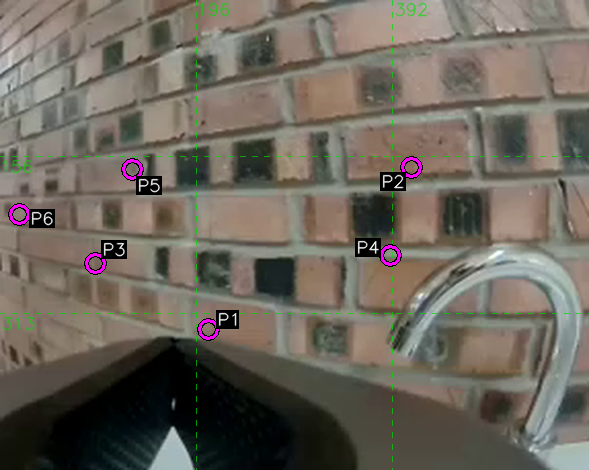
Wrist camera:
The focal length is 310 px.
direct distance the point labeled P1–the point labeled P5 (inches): 9.2
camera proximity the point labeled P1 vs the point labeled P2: point labeled P2
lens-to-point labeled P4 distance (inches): 12.1
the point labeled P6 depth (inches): 18.0
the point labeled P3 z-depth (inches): 16.1
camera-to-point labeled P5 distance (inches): 14.4
